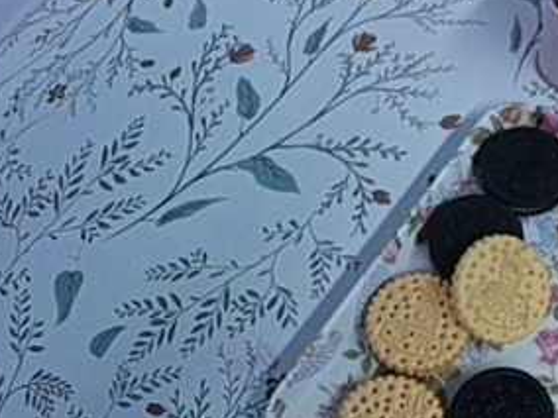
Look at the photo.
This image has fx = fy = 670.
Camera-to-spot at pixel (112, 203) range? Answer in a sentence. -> Seen from the camera, the spot at pixel (112, 203) lies at a depth of 38 cm.
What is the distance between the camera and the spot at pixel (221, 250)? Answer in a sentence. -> The spot at pixel (221, 250) is at a depth of 35 cm.
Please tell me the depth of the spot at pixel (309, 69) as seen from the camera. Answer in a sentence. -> In this image, the depth of the spot at pixel (309, 69) is roughly 38 cm.
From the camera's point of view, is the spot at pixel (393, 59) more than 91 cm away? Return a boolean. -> false
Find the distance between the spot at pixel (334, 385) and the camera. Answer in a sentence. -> From the viewpoint of this photo, the spot at pixel (334, 385) is 30 cm away.
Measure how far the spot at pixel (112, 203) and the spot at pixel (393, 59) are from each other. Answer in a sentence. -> In the real scene, the spot at pixel (112, 203) and the spot at pixel (393, 59) are separated by 18 cm, point to point.
